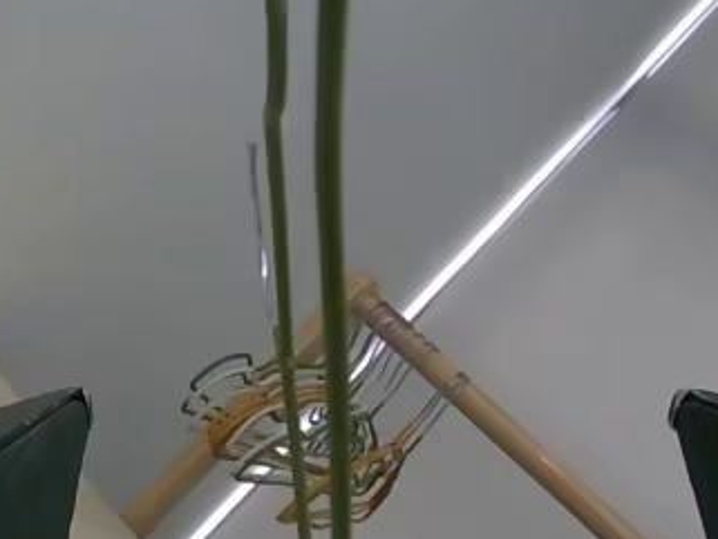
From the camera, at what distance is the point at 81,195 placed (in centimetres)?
86.4

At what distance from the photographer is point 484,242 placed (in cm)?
160.7

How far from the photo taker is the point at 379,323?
0.82 m

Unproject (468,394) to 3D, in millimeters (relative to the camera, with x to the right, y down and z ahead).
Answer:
(96, 112, 780)

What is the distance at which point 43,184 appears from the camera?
2.695 feet

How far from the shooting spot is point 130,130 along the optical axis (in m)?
0.86

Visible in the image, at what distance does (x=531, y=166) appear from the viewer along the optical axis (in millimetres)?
1557

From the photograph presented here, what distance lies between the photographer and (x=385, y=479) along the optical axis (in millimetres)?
844

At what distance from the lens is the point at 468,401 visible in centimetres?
78.1

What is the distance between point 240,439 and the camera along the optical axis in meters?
0.69

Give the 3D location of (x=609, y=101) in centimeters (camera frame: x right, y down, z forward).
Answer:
(43.4, -28.9, 161.2)
